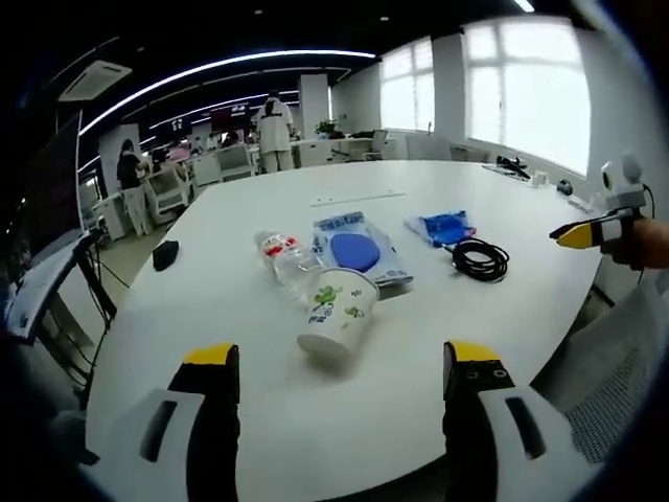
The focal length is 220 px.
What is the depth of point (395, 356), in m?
0.204
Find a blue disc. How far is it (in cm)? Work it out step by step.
Position in the image: (361, 249)
Opposite edges: (330, 244), (379, 258)
Size in pixels = √((379 − 330)² + (258 − 244)²) = 51 px
True size ≈ 8.7 cm
Distance = focal length × true size ÷ size in pixels = 220 × 8.7 ÷ 51 = 37.5 cm
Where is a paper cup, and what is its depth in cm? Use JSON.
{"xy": [338, 310], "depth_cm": 19.3}
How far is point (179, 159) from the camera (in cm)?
251.6
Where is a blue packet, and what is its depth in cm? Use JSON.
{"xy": [444, 226], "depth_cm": 41.7}
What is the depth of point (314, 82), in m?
4.820
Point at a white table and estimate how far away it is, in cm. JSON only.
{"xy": [261, 418], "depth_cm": 14.6}
